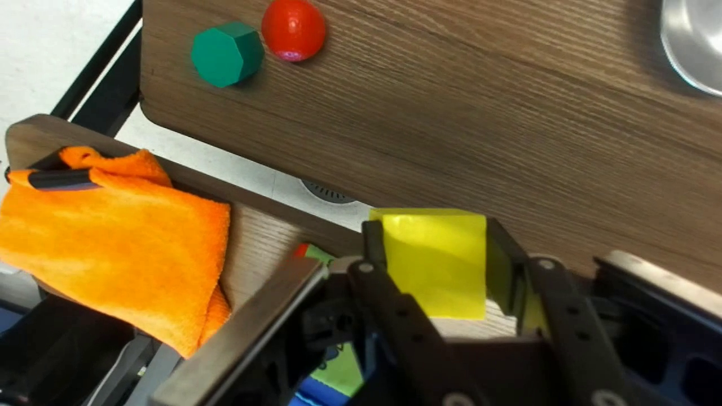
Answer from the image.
The distance between the camera and the point at (436, 362) comes out to 0.078 meters.
Measured from the camera, the point at (657, 24) is 0.261 meters away.
From the lens, the point at (659, 142) is about 0.295 meters away.
Measured from the camera, the point at (308, 333) is 0.114 meters away.
